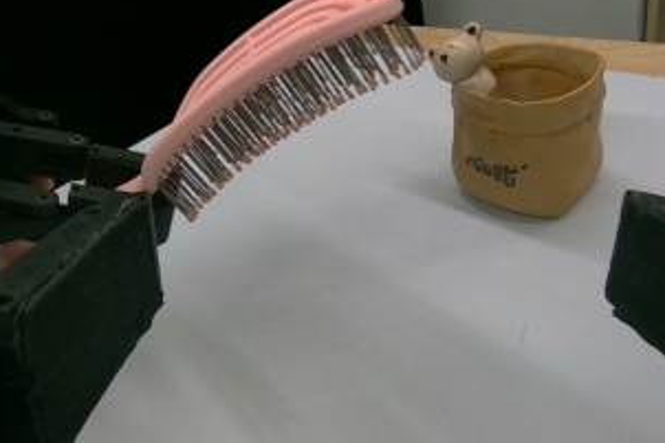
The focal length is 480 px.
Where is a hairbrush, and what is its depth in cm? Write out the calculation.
Pixel: (274, 80)
Endpoints: (137, 179), (399, 4)
Span in pixels = sqrt((399 - 137)^2 + (179 - 4)^2) = 315 px
Physical span ≈ 12.1 cm
Distance = focal length * physical span / span in pixels = 480 * 12.1 / 315 = 18.4 cm
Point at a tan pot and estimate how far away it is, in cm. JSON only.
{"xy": [529, 126], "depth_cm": 23.6}
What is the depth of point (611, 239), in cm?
24.8
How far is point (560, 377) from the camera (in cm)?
19.8
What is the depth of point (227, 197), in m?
0.38
